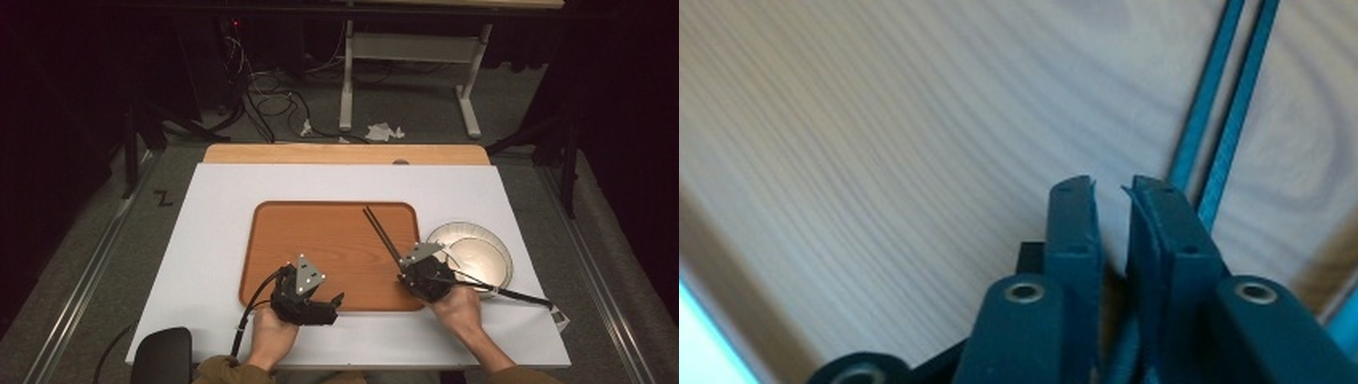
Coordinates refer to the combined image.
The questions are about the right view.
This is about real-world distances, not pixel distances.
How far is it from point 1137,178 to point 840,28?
89 millimetres

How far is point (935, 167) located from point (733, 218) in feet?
0.154

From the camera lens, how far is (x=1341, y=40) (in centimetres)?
13.4

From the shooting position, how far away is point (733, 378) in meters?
0.110

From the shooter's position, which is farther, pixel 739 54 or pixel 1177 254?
pixel 739 54

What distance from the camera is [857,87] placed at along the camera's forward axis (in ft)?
0.418

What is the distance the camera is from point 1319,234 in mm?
117

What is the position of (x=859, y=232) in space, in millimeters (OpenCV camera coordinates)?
(-37, 9, 117)

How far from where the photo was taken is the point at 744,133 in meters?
0.123

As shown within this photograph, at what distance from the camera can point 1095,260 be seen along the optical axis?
7.6cm

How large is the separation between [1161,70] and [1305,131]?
1.71 inches

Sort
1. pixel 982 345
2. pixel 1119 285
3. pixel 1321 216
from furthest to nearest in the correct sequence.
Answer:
1. pixel 1321 216
2. pixel 1119 285
3. pixel 982 345

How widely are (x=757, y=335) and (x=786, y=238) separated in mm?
23

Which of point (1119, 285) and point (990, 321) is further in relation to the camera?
point (1119, 285)

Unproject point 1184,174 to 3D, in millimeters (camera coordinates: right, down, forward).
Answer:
(43, -5, 121)

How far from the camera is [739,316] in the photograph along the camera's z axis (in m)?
0.105

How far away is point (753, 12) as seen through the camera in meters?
0.133

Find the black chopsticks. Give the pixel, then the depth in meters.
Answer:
(1241, 98), 0.127 meters
